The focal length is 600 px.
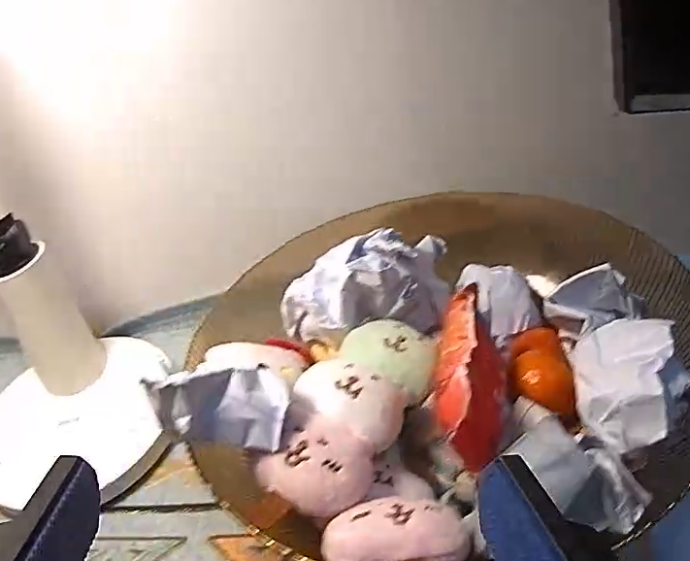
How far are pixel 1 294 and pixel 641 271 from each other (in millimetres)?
384

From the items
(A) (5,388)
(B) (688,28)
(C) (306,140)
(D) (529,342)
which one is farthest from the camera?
(A) (5,388)

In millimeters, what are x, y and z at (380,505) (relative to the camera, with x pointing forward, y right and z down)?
(215, 15, 85)

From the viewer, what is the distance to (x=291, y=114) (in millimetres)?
360

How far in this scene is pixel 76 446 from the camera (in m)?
0.335

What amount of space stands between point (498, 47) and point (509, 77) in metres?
0.021

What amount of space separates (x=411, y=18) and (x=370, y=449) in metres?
0.242

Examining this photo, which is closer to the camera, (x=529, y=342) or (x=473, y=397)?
(x=473, y=397)

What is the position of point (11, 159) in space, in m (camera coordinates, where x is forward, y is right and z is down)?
(0.366, -0.231, -0.087)

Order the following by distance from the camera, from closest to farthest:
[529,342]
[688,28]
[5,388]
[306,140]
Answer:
1. [688,28]
2. [529,342]
3. [306,140]
4. [5,388]

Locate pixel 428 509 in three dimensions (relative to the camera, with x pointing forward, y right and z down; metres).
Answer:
(0.214, 0.033, 0.086)

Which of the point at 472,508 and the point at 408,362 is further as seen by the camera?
the point at 408,362

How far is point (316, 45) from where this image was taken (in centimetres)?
33.6

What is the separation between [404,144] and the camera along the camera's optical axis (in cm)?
37.3

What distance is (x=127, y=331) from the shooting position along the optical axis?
1.443ft

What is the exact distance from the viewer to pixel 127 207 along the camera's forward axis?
1.286 ft

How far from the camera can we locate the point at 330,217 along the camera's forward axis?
401 mm

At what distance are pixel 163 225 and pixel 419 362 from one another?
218 mm

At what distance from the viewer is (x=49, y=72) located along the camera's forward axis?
0.335 metres

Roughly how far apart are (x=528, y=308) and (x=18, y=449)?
0.329m

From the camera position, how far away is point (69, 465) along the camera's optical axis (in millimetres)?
99

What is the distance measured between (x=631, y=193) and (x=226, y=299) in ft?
0.934

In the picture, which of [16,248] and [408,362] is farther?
[16,248]
